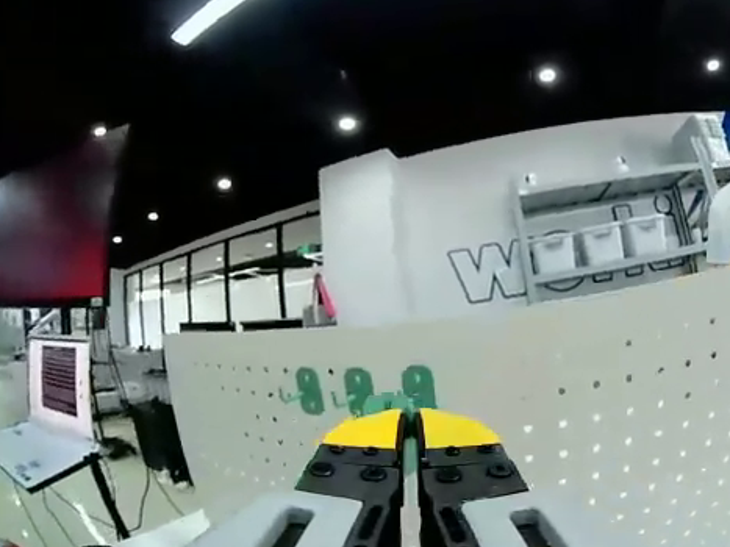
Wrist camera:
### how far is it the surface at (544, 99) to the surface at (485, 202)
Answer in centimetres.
Around 120.4 centimetres.

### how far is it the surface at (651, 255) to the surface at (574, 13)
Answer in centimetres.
Around 182.3 centimetres.

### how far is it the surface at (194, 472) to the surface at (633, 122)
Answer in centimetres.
Around 346.8 centimetres.

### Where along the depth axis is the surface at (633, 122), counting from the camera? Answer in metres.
Around 1.981 metres.

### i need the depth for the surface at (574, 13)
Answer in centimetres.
Around 145.4 centimetres.

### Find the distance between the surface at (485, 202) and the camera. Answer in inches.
Around 101.1 inches.

